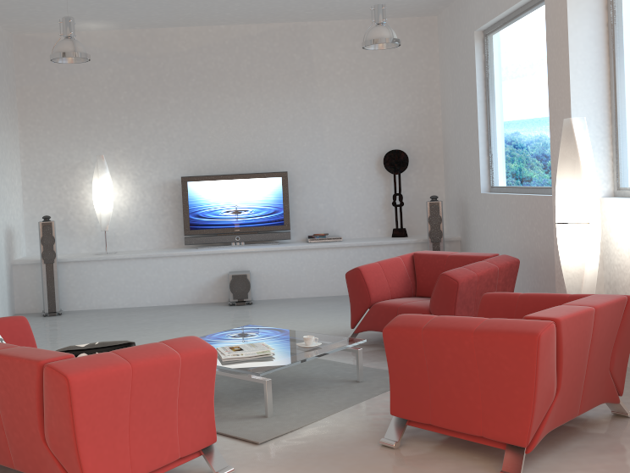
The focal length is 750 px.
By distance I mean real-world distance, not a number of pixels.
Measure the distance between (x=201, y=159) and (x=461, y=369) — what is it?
6481 millimetres

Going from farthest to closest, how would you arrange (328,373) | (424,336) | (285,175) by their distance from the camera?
1. (285,175)
2. (328,373)
3. (424,336)

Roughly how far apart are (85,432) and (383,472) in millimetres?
1464

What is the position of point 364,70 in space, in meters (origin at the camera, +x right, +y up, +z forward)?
(0.65, 2.17, 9.80)

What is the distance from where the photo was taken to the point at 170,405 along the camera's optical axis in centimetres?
355

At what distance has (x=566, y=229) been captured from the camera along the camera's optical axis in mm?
5316

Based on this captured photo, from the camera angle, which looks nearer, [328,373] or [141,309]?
[328,373]

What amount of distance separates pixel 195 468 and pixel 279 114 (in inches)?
256

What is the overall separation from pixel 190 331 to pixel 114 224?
279 centimetres

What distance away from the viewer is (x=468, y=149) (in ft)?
29.1

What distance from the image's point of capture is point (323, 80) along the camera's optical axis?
32.0ft

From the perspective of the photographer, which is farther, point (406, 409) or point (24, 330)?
point (24, 330)

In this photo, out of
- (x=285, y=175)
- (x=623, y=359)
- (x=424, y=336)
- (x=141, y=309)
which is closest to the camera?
(x=424, y=336)

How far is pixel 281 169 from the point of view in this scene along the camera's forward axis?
9.78 meters

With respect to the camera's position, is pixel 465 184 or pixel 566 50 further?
pixel 465 184

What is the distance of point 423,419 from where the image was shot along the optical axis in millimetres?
4021

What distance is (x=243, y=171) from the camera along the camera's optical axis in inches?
383

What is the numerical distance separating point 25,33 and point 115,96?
138 centimetres

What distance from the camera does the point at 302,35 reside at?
969 cm

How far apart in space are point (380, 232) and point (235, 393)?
5138 mm

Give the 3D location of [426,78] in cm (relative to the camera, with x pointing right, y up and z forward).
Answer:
(146, 207, 988)

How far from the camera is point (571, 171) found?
5.27m

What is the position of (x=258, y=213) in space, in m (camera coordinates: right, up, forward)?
(-0.72, 0.30, 9.55)
